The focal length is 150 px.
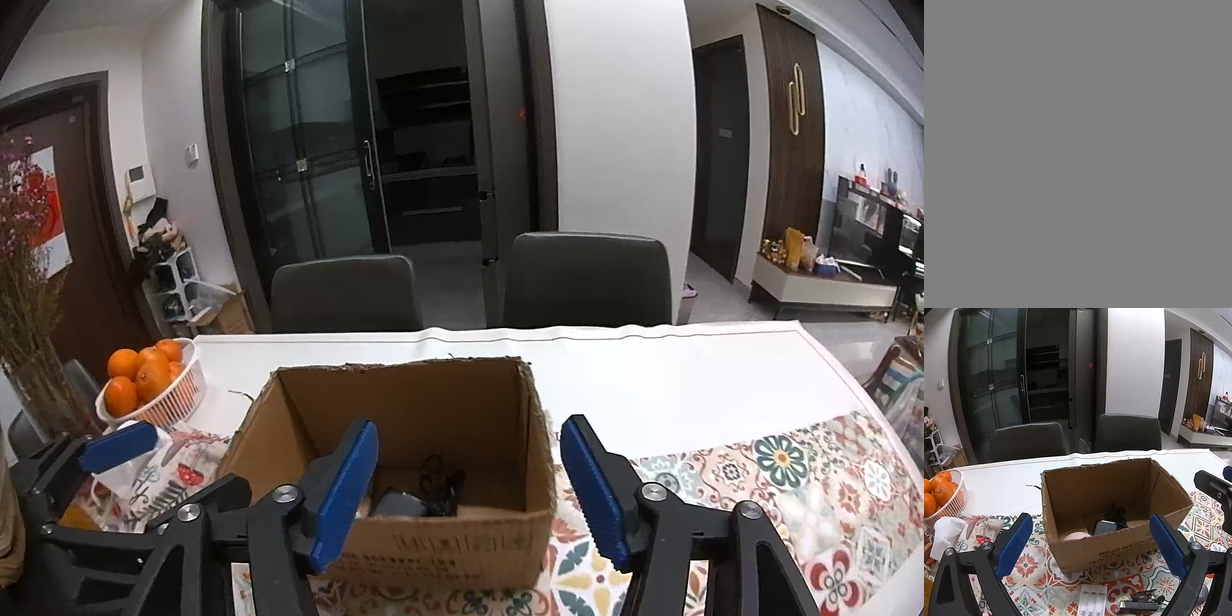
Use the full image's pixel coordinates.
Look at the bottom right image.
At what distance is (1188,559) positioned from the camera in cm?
5.2

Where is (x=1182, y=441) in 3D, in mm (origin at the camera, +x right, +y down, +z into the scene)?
(1897, -413, 2308)

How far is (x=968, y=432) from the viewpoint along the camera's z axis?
1.39 metres

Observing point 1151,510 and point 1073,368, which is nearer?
point 1151,510

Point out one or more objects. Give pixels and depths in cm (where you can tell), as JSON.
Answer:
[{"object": "black power adapter", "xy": [1105, 527], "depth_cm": 29.6}, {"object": "crumpled tissue", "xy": [945, 532]}, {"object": "white battery charger", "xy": [1093, 602], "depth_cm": 17.9}, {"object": "open cardboard box", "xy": [1112, 492], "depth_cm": 33.1}]

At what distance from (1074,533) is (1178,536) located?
0.23 metres

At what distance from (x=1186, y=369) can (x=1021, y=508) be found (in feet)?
9.87

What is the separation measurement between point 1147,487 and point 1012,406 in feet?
4.71

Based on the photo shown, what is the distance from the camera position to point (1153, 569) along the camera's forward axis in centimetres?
22.4

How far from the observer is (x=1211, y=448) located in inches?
82.77

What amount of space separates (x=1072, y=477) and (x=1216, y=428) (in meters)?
3.41

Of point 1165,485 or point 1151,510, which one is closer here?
point 1165,485

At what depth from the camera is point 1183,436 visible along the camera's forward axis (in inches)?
87.22

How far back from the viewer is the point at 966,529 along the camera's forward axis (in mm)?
245

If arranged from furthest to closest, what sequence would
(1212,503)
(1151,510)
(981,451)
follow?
(981,451)
(1212,503)
(1151,510)

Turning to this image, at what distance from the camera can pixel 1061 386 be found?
2.81m

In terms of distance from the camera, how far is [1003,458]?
0.66 m

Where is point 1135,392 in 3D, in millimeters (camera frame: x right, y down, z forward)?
(526, -666, 1268)
